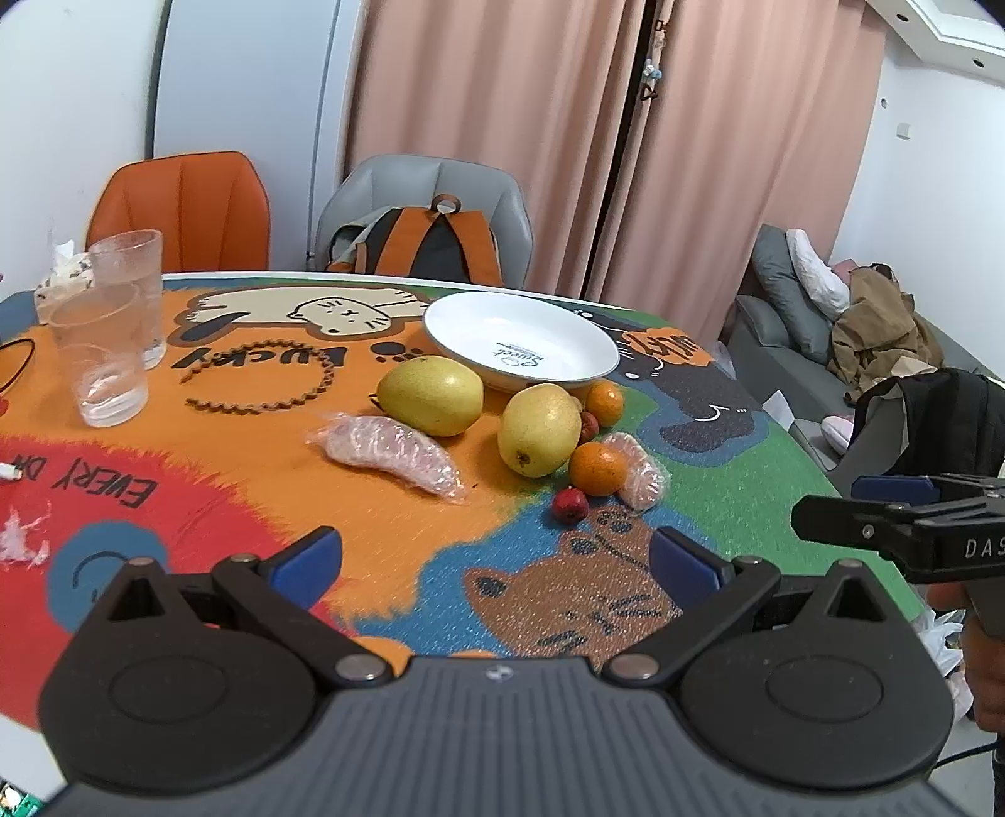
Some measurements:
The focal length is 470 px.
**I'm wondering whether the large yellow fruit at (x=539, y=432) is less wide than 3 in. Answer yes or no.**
yes

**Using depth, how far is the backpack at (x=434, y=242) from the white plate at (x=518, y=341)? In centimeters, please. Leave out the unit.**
47.4

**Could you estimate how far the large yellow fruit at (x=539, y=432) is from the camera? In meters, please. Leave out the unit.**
0.319

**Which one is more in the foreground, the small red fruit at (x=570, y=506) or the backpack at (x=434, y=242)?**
small red fruit

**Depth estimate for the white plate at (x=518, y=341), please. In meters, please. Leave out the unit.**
0.526

